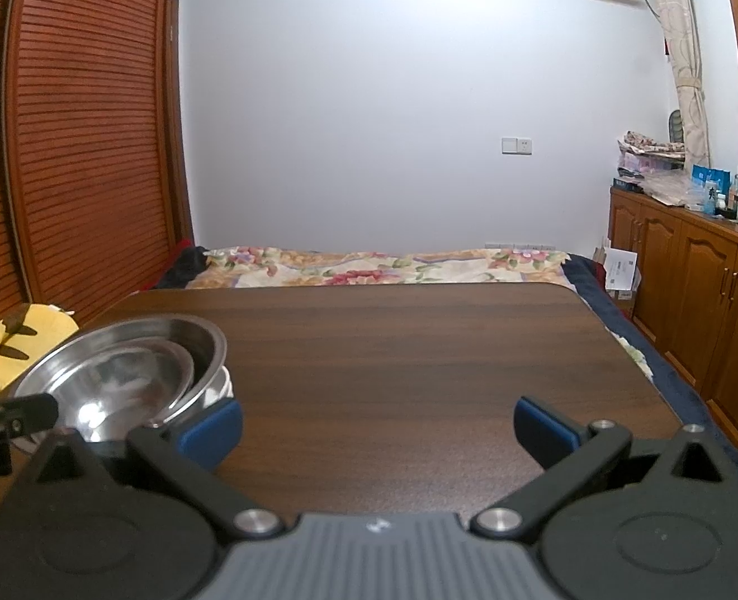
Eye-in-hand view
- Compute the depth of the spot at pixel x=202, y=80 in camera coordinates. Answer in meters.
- 2.07 meters
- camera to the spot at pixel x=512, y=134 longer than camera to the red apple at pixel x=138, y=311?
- not in view
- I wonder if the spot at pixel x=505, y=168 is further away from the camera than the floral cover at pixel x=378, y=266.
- yep
